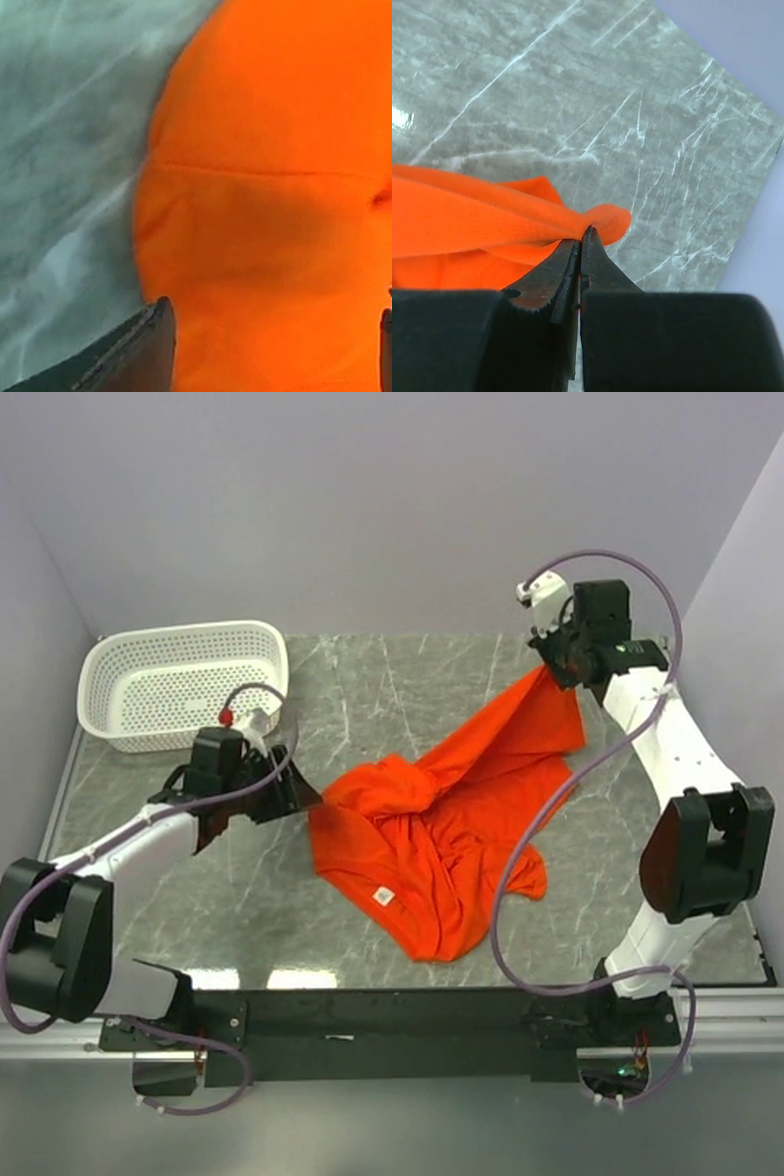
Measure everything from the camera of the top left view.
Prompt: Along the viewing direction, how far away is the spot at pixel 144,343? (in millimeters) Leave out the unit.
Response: 125

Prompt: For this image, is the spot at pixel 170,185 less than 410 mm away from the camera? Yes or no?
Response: Yes.

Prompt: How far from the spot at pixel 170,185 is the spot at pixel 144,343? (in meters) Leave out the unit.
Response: 0.077

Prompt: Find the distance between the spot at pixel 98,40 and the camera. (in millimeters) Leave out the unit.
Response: 189

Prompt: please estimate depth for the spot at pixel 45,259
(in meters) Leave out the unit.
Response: 0.190

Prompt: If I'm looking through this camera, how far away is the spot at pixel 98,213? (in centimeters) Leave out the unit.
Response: 19.6

